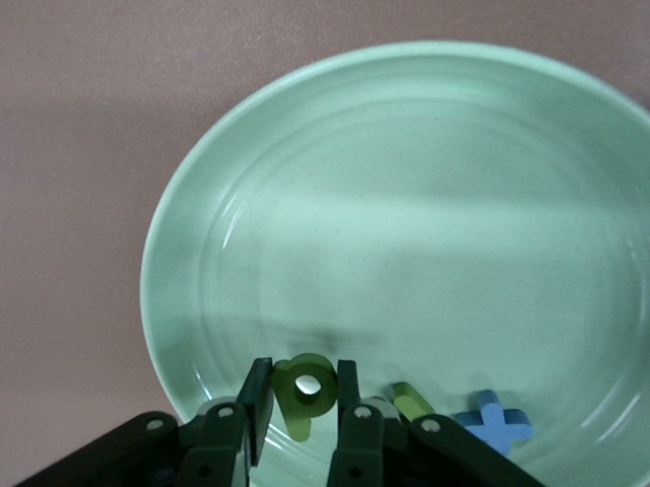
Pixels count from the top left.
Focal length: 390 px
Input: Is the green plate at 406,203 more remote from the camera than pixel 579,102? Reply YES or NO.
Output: YES
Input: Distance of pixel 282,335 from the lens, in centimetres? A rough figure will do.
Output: 17
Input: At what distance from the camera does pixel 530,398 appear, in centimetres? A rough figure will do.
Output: 16
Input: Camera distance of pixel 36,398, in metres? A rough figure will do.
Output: 0.21
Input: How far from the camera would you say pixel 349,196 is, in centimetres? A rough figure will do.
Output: 15
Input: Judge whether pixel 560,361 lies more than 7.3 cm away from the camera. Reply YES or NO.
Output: YES
